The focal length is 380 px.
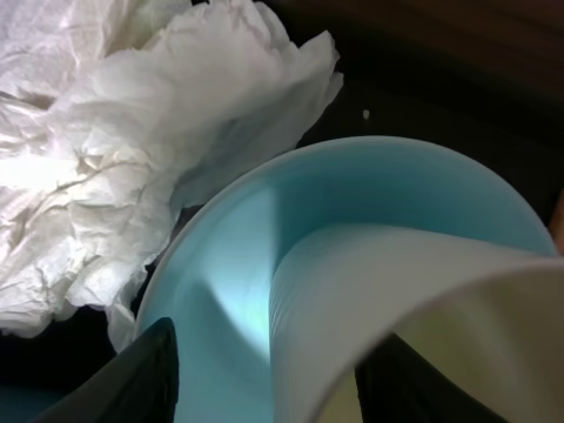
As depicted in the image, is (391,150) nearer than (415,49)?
Yes

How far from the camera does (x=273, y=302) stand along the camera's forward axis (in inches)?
5.21

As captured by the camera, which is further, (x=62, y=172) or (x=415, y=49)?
(x=415, y=49)

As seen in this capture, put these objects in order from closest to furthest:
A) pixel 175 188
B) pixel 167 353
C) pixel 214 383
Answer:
pixel 167 353
pixel 175 188
pixel 214 383

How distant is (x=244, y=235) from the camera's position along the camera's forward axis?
0.129m

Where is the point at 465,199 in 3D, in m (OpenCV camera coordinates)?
(0.050, -0.003, 0.106)

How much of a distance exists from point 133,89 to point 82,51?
0.057 ft

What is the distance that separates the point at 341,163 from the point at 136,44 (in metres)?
0.066

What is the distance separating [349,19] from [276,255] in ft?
0.285

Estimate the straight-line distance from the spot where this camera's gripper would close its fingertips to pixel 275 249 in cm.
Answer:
4.6

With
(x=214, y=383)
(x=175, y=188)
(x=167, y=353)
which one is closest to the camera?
(x=167, y=353)

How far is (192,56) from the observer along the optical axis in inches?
3.78

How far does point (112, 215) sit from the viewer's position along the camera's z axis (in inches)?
3.98

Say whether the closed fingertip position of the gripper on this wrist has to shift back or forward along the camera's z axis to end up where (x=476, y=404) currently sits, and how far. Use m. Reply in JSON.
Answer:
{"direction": "back", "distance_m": 0.032}

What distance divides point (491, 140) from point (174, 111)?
121 millimetres

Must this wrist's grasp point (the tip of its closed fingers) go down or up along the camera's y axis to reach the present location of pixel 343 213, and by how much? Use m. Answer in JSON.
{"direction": "up", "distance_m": 0.034}

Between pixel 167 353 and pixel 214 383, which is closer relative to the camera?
pixel 167 353

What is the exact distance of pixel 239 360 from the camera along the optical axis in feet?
0.458

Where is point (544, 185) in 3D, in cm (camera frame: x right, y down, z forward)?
(10.4, -1.1, 15.7)

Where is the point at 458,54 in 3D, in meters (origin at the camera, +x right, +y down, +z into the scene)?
(0.065, -0.058, 0.144)

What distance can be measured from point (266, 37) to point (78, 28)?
48 mm

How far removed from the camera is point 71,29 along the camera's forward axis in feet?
0.302

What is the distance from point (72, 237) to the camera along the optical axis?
0.101m

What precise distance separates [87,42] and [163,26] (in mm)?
20

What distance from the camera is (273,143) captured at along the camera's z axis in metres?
0.126

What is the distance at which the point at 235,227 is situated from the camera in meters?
0.127

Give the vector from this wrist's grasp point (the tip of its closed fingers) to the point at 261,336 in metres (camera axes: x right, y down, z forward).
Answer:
(-0.002, 0.012, 0.047)
